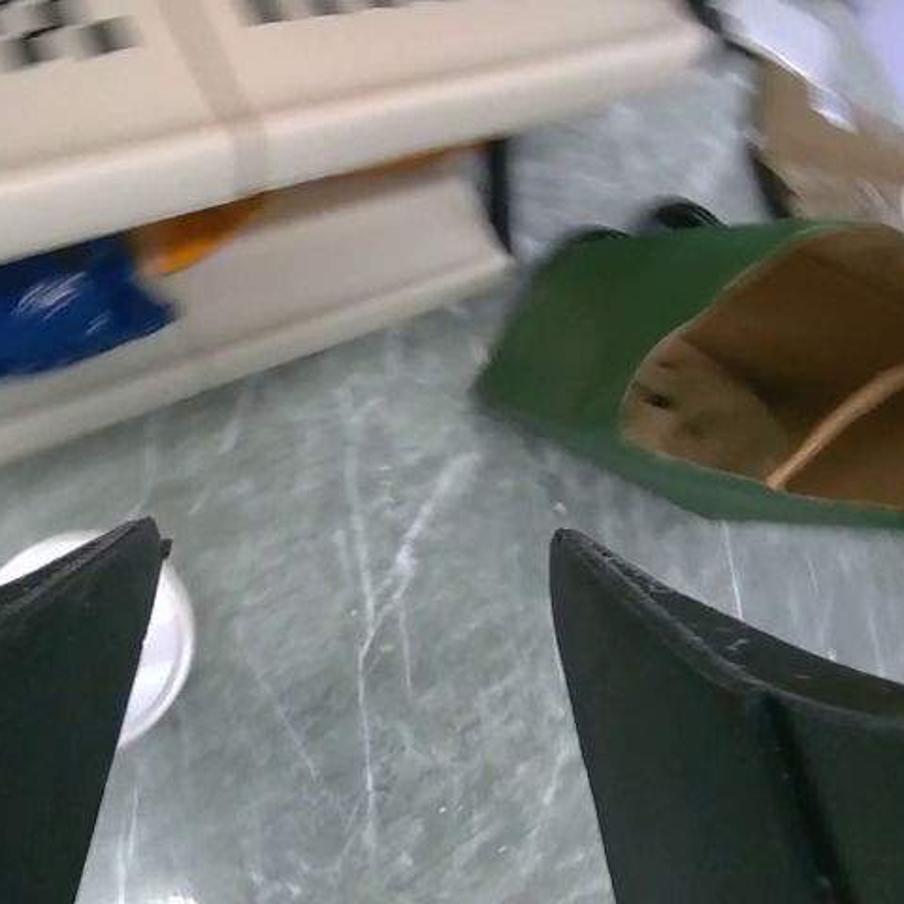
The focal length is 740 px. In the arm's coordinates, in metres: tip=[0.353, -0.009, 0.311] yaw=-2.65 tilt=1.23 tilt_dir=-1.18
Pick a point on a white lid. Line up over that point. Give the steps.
White lid: pixel (168, 645)
Going straight down, the gripper lands at: (226, 648)
Error right in the picture ~ -0.033 m
Error up in the picture ~ -0.007 m
Picture right, in the arm's axes = (cos(yaw), sin(yaw)) = (cos(-2.65), sin(-2.65)) = (-0.882, -0.472)
Picture up, in the arm's axes = (-sin(yaw), cos(yaw)) = (0.472, -0.882)
Move = error right * picture right + error up * picture up = -0.033 * (-0.882, -0.472) + (-0.007) * (0.472, -0.882) = (0.026, 0.022) m
Target = tip + move = (0.353, -0.009) + (0.026, 0.022) = (0.379, 0.013) m
Length of the move = sqrt(0.026**2 + 0.022**2) = 0.034 m
Lined up already (within 0.02 m)? 0.034 >= 0.02, so no
